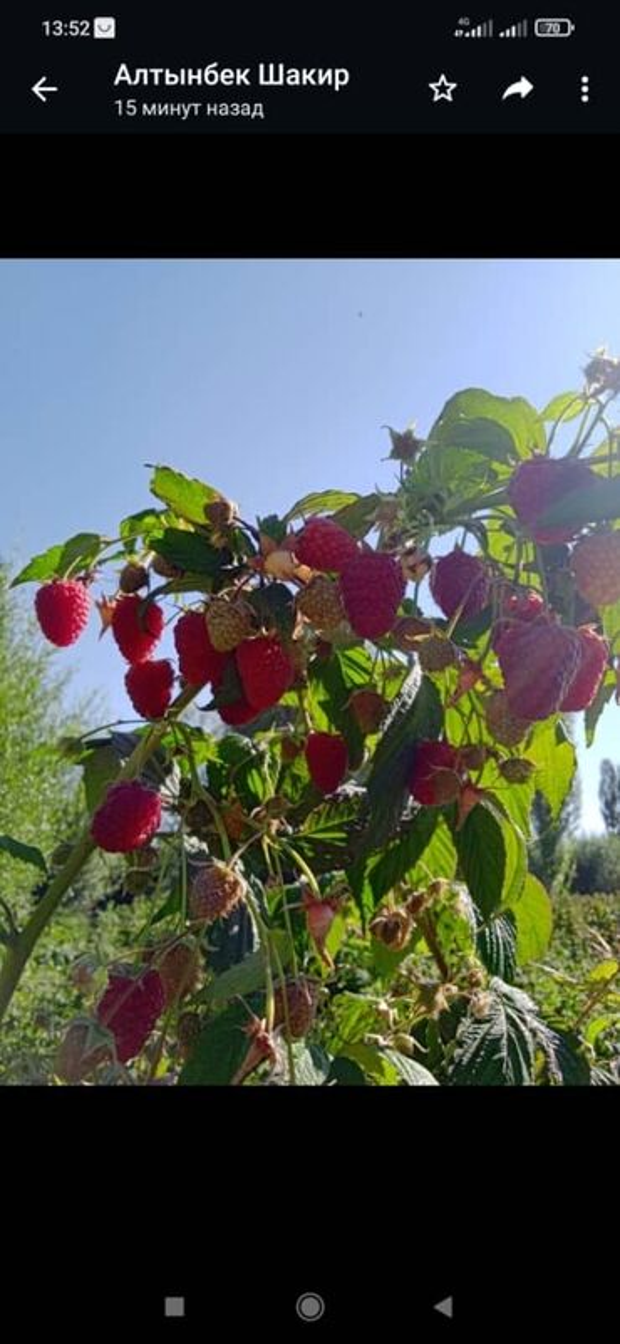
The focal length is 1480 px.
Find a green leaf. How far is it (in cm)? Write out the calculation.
Pixel: (399, 753)
Edge pixels: (367, 848), (424, 677)
Apparent size = sqrt((424 - 367)^2 + (848 - 677)^2) = 180 px
Actual size ≈ 5.4 cm
Distance = focal length * actual size / apparent size = 1480 * 5.4 / 180 = 44.4 cm
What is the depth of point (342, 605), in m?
0.43
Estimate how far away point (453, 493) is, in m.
0.45
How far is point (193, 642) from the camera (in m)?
0.45
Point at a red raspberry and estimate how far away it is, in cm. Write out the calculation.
Pixel: (538, 667)
Edge pixels: (528, 718), (547, 625)
Apparent size = sqrt((547 - 528)^2 + (718 - 625)^2) = 95 px
Actual size ≈ 2.6 cm
Distance = focal length * actual size / apparent size = 1480 * 2.6 / 95 = 40.5 cm
